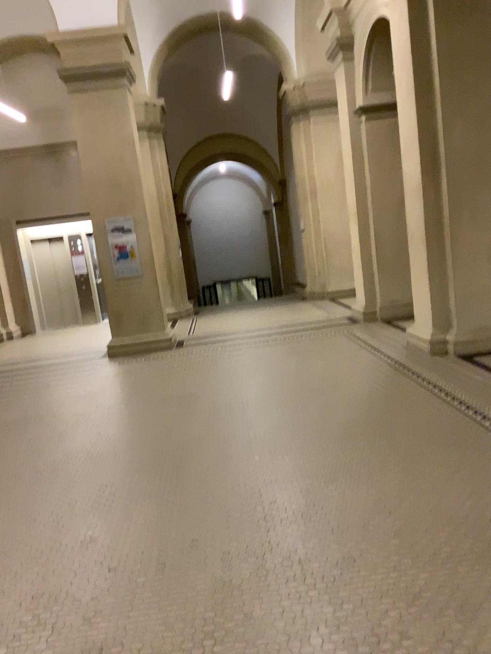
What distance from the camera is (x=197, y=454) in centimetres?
378

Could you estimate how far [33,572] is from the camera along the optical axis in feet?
8.58

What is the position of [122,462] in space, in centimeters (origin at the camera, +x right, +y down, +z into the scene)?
(-86, 100, 381)

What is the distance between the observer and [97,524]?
300 centimetres

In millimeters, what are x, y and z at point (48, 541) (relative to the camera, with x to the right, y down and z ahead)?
(-1041, 1181, 2883)

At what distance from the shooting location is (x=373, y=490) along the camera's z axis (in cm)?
295

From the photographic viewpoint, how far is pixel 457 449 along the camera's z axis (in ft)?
10.9

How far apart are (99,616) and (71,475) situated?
1.59 meters

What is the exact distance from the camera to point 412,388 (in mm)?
4520

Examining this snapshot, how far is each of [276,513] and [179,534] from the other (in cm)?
51

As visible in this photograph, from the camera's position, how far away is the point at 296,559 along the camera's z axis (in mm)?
2439

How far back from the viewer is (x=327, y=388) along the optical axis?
190 inches

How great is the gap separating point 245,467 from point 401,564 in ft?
4.42

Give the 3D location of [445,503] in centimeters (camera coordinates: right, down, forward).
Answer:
(101, 93, 274)

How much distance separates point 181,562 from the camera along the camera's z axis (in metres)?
2.53

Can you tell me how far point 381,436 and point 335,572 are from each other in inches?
57.6
